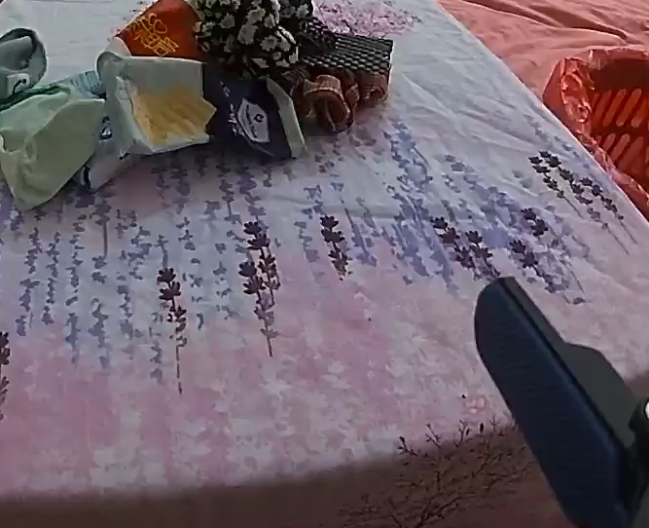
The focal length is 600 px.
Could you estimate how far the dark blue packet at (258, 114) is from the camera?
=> 32.1 cm
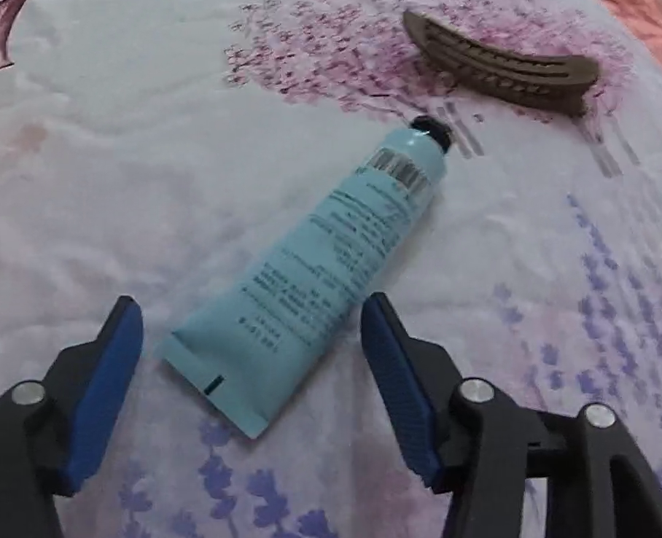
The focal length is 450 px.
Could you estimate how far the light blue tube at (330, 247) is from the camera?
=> 12.8 cm
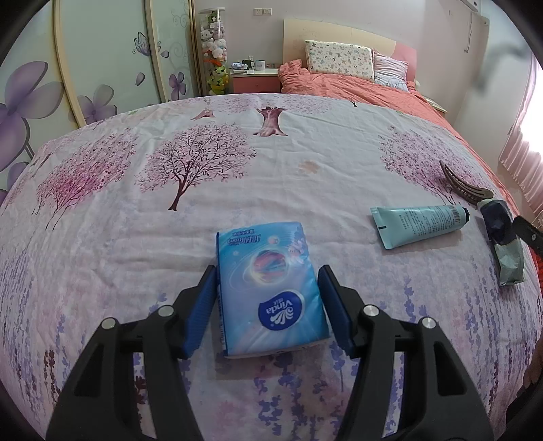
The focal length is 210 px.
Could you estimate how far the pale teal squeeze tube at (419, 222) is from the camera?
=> 13.4 cm
